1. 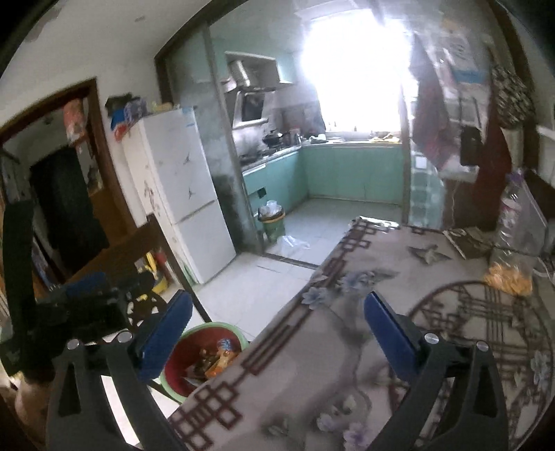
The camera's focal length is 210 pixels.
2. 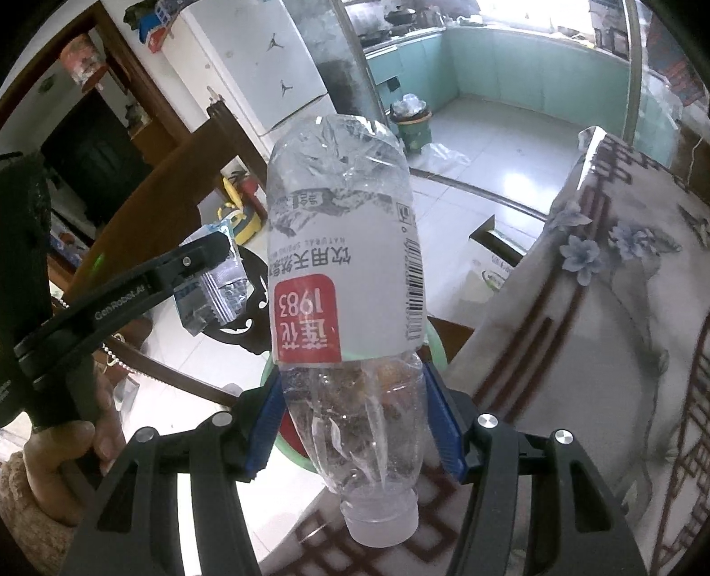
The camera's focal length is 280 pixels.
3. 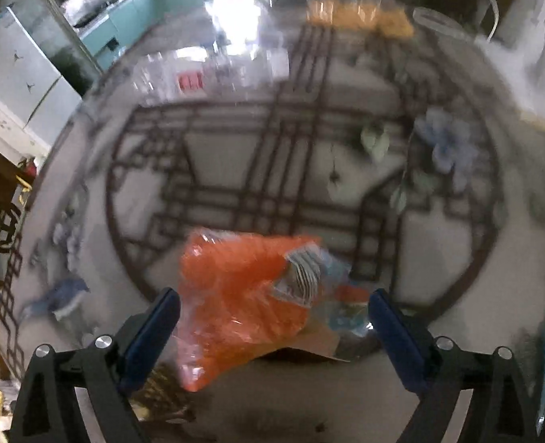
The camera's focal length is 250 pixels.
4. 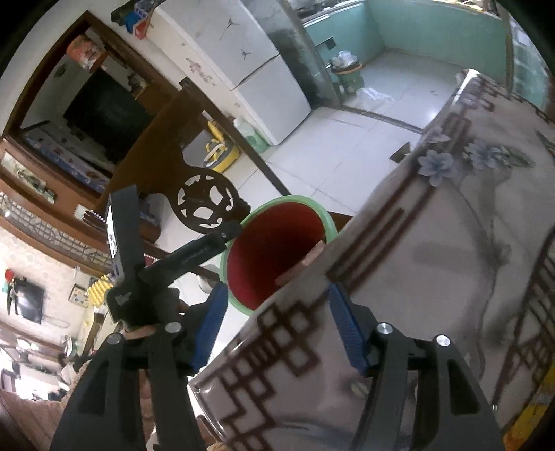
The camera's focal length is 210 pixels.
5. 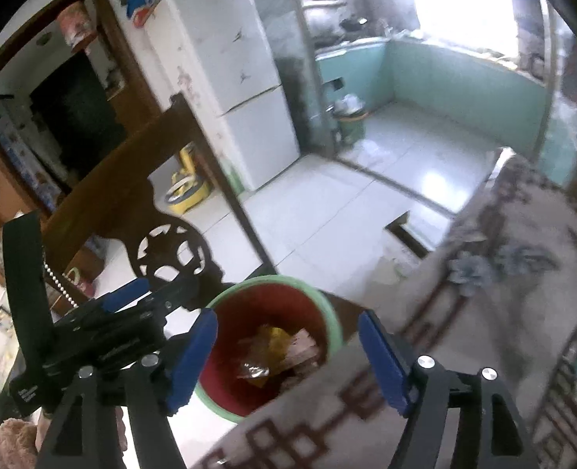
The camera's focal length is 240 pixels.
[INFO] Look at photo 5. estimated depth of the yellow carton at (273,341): 44.1 centimeters.
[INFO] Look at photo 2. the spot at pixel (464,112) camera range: 185.9 centimeters.
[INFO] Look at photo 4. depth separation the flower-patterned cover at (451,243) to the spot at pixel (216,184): 34.0 centimeters.
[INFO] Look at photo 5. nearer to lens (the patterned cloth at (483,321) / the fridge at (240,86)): The patterned cloth.
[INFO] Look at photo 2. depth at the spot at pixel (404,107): 148.0 centimeters.
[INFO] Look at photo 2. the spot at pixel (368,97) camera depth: 128.2 centimeters.
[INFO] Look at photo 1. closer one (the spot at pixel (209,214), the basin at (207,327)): The basin at (207,327).
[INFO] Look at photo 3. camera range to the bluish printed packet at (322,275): 11.3 centimeters.
